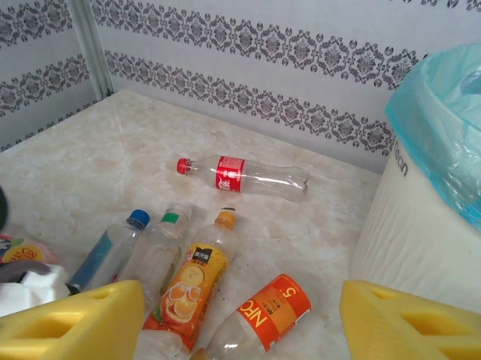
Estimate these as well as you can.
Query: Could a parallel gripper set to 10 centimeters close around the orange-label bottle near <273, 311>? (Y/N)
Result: Y
